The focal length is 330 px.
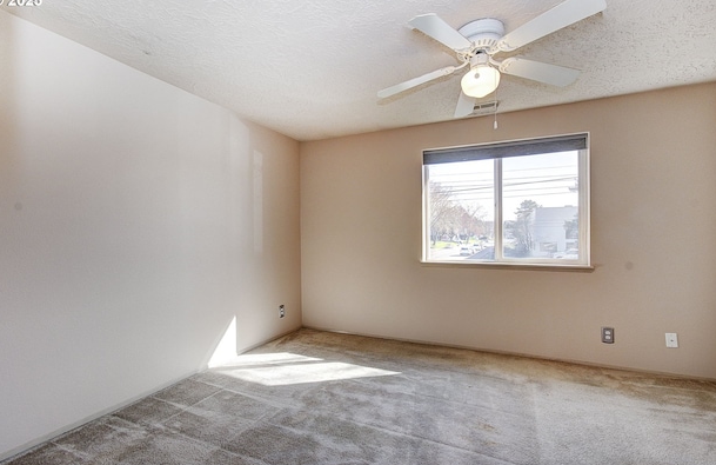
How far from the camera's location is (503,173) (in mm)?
3226

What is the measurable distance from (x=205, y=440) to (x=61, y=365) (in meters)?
0.96

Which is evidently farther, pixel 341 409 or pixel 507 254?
pixel 507 254

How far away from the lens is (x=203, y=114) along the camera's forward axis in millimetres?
2905

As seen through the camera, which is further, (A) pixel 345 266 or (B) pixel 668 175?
(A) pixel 345 266

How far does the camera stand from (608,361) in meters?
2.79

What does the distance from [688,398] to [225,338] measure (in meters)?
3.65

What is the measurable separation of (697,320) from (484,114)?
2.40 m

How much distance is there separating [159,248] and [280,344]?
63.8 inches

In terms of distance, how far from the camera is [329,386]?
8.39 feet

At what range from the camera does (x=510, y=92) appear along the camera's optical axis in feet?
8.80

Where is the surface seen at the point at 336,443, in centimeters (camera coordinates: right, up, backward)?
(-12, -119, -186)

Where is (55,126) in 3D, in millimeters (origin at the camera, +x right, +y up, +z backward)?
(-1764, 617, -1977)

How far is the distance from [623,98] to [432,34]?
2.27 metres

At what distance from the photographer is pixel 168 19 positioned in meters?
1.79

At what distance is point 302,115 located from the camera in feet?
10.7

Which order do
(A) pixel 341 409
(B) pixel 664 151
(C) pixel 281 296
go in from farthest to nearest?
(C) pixel 281 296
(B) pixel 664 151
(A) pixel 341 409

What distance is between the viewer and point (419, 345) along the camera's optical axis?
137 inches

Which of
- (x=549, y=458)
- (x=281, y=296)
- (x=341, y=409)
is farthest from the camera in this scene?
(x=281, y=296)

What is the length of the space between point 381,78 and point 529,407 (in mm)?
2524

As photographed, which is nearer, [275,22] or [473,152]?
[275,22]

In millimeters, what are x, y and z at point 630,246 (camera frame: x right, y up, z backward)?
(2276, -119, -2713)

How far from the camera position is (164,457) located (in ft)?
5.82
